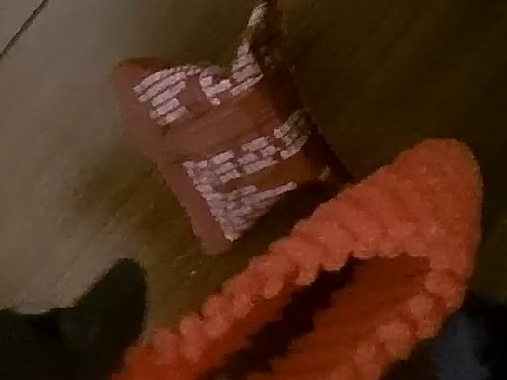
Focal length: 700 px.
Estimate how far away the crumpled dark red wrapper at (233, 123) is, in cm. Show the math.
Physical span ≈ 4.2 cm
Opposite edges: (155, 167), (296, 90)
Apparent span = √((296 - 155)² + (167 - 90)²) = 161 px
Distance from the camera = focal length × physical span / apparent span = 700 × 4.2 / 161 = 18.3 cm
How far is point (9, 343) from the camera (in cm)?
9.2
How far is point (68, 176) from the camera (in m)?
0.192
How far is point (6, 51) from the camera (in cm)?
18.9
